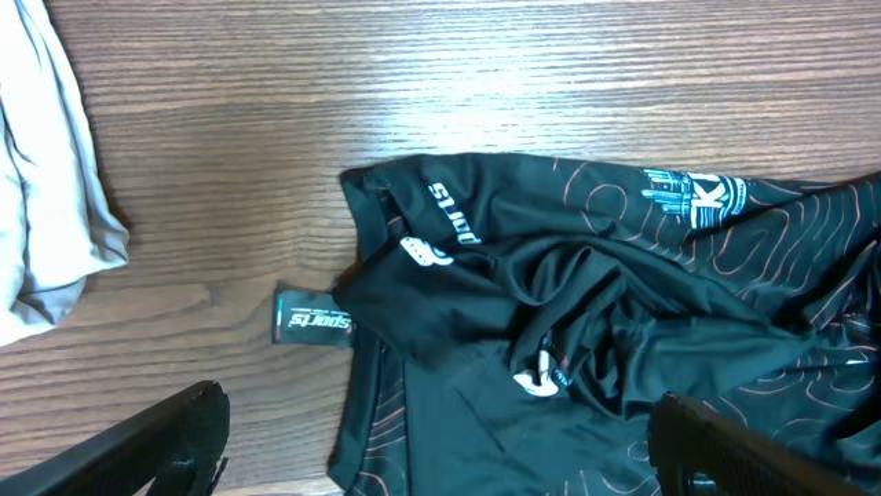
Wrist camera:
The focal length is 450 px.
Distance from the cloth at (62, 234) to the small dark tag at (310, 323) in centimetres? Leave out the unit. 11.6
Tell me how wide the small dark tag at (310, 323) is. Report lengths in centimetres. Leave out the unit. 2.9
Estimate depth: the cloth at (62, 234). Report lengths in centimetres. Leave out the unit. 18.9
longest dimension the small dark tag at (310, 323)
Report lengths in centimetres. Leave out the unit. 4.1
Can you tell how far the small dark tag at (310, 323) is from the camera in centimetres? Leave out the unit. 24.5
